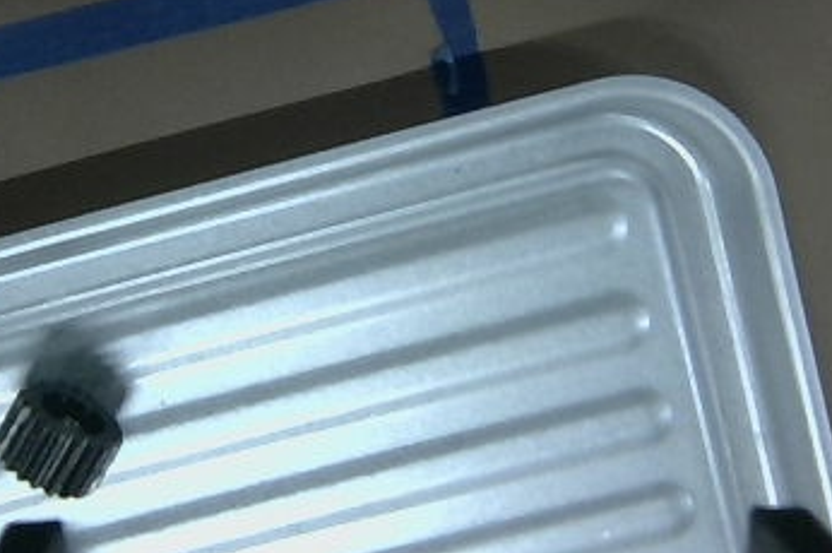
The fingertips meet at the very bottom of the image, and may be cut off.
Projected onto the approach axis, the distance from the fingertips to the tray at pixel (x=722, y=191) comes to 5.8 cm.
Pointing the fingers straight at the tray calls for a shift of 6.5 cm right and 4.3 cm up.
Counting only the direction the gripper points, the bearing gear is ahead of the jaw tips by 4.8 cm.
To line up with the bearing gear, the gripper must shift left.
